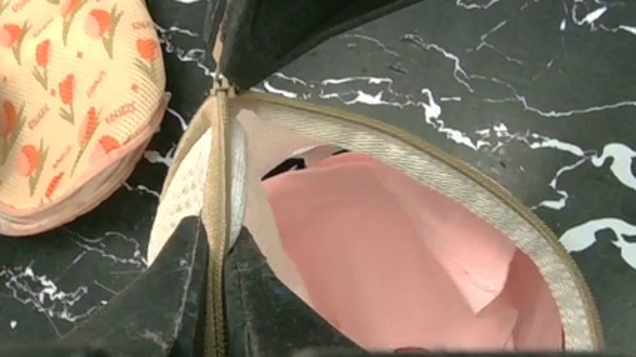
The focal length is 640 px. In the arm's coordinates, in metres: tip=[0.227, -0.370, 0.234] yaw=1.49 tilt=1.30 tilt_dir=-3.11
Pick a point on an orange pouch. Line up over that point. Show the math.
Orange pouch: at (42, 3)
Where the gripper would land: (385, 349)
Offset right in the picture ≈ -0.246 m
Offset up in the picture ≈ 0.279 m
Picture right, in the arm's axes = (cos(yaw), sin(yaw)) = (cos(1.49), sin(1.49)) = (0.081, 0.997)
Picture up, in the arm's axes = (-sin(yaw), cos(yaw)) = (-0.997, 0.081)
Move = offset right * picture right + offset up * picture up = -0.246 * (0.081, 0.997) + 0.279 * (-0.997, 0.081) = (-0.298, -0.223) m
Goal = tip + move = (0.227, -0.370) + (-0.298, -0.223) = (-0.071, -0.593) m
Distance to move = sqrt((-0.298)^2 + (-0.223)^2) = 0.372 m
Lined up to begin with (within 0.02 m)? 0.372 >= 0.02, so no
